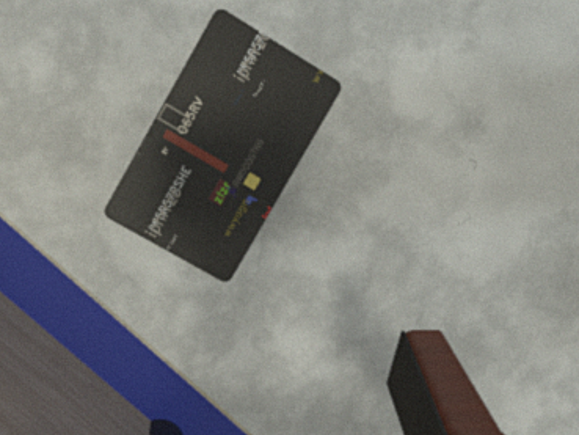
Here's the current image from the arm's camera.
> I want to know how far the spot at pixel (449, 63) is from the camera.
20.4 centimetres.
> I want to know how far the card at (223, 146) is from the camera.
About 18.7 centimetres from the camera.
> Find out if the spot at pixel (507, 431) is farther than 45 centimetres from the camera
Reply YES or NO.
NO
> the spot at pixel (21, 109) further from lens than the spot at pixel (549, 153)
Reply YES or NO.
NO
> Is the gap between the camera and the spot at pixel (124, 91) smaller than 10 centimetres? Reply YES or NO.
NO
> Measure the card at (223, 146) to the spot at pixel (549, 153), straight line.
Best guess: 12.7 centimetres.
